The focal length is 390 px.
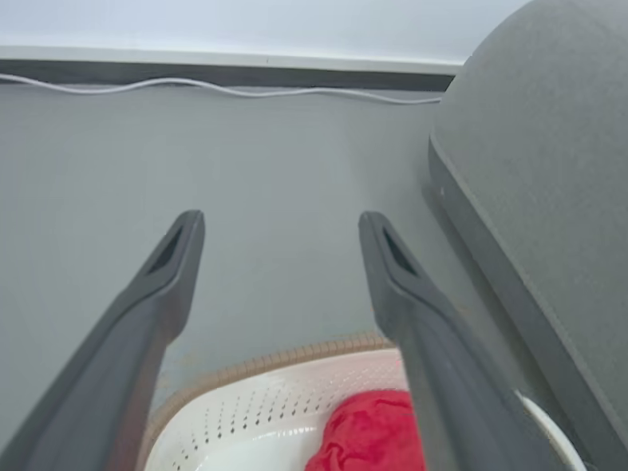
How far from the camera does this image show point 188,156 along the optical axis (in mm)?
533

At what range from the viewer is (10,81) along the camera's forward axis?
515 millimetres

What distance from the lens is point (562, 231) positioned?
1.233ft

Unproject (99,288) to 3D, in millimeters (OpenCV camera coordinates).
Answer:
(-232, 59, 402)

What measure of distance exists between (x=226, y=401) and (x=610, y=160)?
14.15 inches

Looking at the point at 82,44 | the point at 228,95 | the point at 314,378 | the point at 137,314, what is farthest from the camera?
the point at 228,95

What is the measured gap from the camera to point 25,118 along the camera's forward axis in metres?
0.49

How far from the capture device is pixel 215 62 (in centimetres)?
58.5

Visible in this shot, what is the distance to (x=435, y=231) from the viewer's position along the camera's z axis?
56.8 centimetres

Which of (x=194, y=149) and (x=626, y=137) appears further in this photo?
(x=194, y=149)

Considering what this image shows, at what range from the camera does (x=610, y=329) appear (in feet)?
1.14

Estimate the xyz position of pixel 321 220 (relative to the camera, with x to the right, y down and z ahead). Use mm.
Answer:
(11, -21, 532)

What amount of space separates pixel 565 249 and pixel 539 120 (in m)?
0.12

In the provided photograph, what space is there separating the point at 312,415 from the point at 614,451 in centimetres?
26.5

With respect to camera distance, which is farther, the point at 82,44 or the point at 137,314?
the point at 82,44

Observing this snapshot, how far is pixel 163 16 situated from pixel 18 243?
14.41 inches

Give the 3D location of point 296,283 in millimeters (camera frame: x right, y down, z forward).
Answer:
(-21, 57, 470)

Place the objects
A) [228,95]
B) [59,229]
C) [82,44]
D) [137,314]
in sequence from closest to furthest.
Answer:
1. [137,314]
2. [59,229]
3. [82,44]
4. [228,95]

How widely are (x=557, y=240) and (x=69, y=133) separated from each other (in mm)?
599

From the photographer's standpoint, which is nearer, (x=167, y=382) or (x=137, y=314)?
(x=137, y=314)

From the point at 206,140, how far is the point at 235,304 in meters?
0.26

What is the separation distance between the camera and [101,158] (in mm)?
492

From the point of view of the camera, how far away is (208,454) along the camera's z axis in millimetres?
343
